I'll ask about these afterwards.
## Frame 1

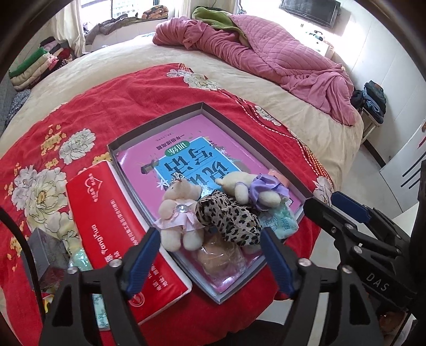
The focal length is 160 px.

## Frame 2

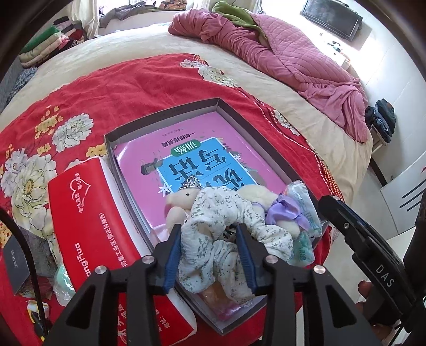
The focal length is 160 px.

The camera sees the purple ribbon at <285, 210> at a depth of 0.15 metres.
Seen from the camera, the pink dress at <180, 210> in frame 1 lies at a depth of 0.19 metres.
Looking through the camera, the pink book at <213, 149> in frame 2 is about 0.26 metres away.
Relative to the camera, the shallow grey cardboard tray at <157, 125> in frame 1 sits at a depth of 0.30 metres.
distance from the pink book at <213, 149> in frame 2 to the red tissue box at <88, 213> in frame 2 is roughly 0.20 metres
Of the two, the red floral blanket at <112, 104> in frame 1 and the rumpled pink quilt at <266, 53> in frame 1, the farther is the rumpled pink quilt.
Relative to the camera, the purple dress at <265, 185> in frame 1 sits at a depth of 0.19 metres.
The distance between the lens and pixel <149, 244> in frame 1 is 0.09 metres.
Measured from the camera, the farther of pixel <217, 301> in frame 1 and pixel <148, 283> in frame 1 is pixel <217, 301> in frame 1.
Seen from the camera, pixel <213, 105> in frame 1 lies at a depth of 0.37 metres.
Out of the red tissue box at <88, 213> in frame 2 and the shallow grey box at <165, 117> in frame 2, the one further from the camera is the shallow grey box.
